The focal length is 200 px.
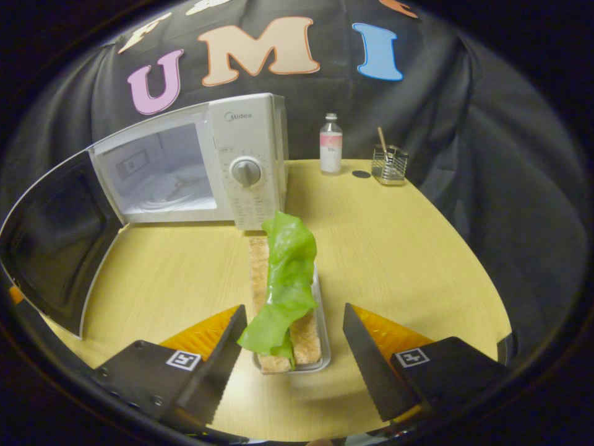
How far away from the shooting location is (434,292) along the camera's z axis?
0.806 feet

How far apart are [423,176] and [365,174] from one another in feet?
1.35

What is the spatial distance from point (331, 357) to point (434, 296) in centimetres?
19.3

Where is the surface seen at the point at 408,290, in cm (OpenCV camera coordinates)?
(17.2, 11.7, 25.5)

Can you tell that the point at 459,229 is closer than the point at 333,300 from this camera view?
No

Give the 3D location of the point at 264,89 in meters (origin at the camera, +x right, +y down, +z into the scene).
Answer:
(-0.109, -0.522, 0.530)

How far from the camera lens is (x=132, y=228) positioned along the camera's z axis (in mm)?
376

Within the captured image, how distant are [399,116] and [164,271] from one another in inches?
36.12

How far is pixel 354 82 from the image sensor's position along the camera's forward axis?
20.55 inches

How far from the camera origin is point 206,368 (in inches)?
2.28

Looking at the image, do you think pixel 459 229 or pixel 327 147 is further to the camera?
pixel 459 229

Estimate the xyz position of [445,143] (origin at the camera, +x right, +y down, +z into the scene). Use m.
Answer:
(0.691, -0.424, 0.654)

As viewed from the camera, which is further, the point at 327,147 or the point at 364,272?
the point at 327,147

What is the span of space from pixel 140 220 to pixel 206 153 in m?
0.26

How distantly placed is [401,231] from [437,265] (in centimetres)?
11.5

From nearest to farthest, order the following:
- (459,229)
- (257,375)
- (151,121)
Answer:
(257,375) < (151,121) < (459,229)

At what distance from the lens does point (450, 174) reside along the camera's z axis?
72.1 centimetres

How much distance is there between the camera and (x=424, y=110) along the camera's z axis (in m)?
0.56

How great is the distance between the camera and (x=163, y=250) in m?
0.32

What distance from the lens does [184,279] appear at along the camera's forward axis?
0.27 m

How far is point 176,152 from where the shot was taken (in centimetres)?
45.3

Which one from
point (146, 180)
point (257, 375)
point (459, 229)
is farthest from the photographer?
point (459, 229)

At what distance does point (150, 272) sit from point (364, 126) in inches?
32.62
